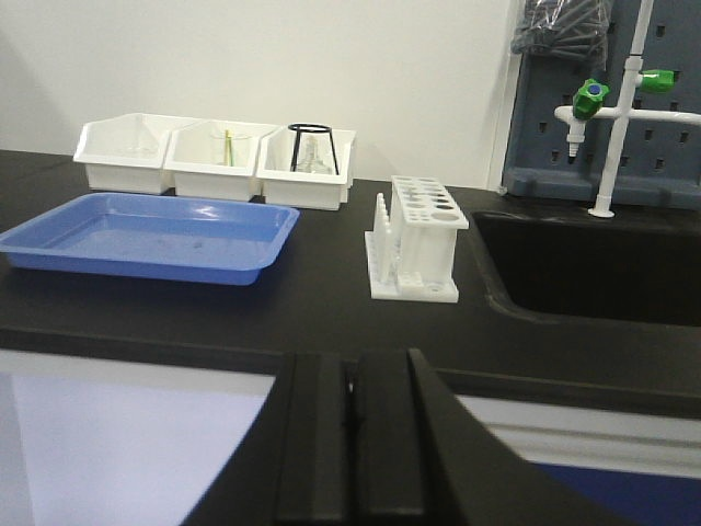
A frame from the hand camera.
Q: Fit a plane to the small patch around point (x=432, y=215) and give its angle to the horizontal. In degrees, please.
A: 4°
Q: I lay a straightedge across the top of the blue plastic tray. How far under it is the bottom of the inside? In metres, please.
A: 0.031 metres
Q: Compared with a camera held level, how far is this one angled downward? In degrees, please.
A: 22°
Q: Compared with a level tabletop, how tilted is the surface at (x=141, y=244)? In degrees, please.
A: 1°
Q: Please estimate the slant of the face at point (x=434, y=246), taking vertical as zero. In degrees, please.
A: 8°
